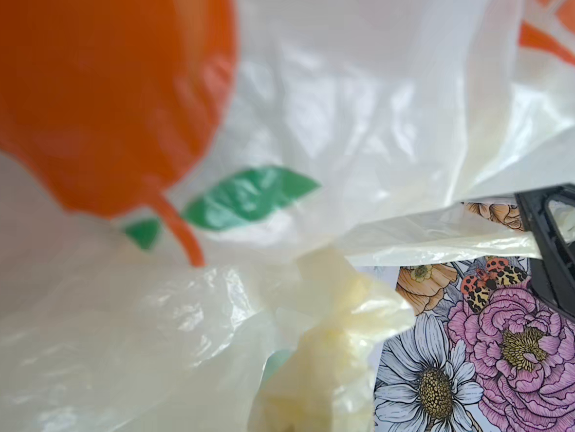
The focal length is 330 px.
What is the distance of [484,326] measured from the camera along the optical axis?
770 millimetres

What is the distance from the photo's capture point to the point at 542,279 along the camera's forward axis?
189 millimetres

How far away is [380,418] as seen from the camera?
0.812 metres

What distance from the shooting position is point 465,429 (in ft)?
2.324

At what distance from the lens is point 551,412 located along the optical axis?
2.106 ft

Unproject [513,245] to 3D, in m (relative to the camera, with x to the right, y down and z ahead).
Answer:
(0.130, 0.016, 0.177)

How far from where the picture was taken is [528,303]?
74.1 centimetres

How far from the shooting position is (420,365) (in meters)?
0.811

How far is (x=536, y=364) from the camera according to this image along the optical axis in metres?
0.687

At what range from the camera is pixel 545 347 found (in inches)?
27.16
